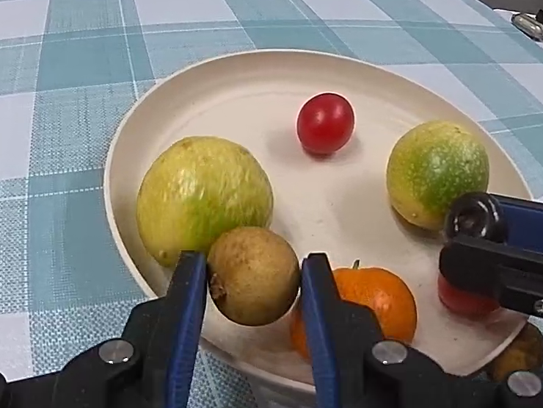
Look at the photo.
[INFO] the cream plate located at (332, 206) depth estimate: 20.2 cm
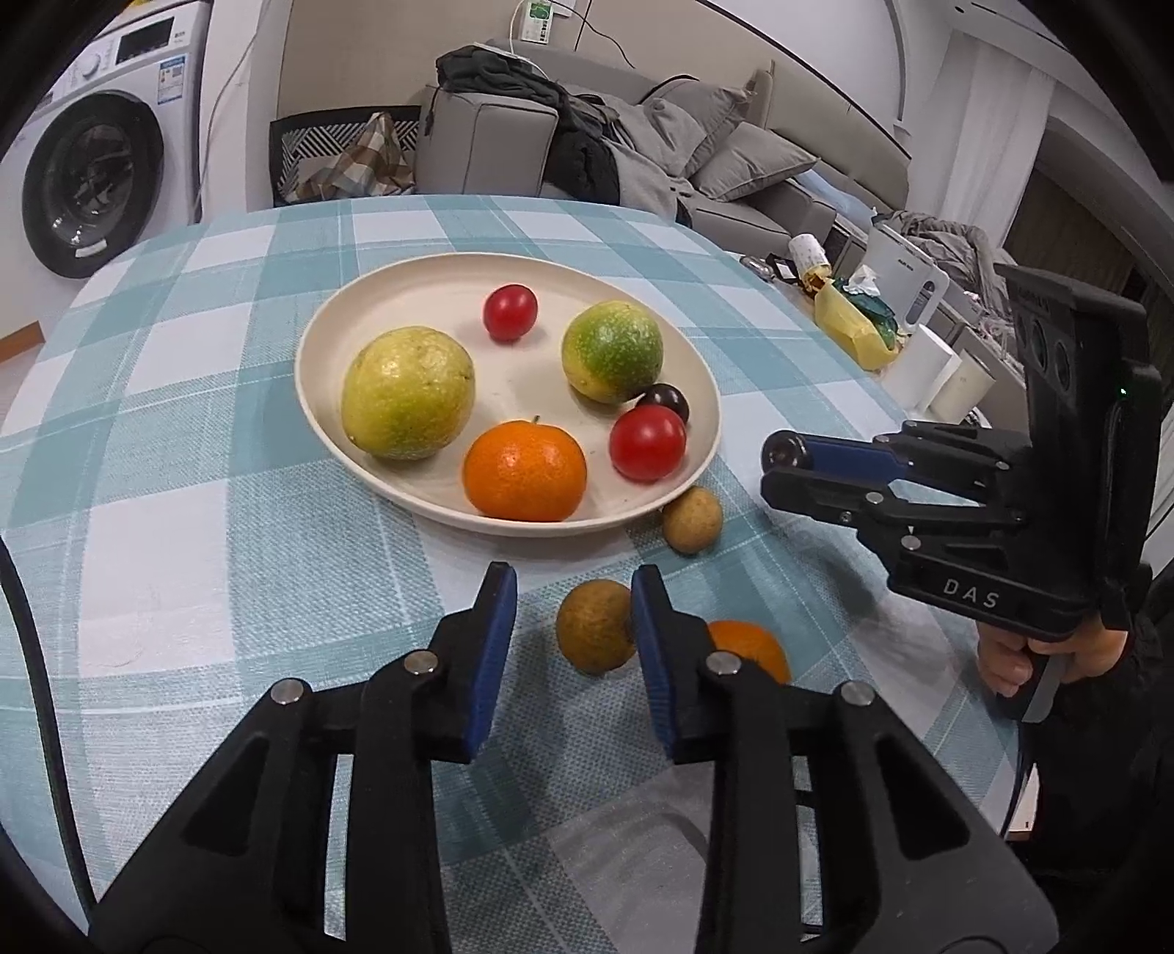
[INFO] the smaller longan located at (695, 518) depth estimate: 16.0 cm
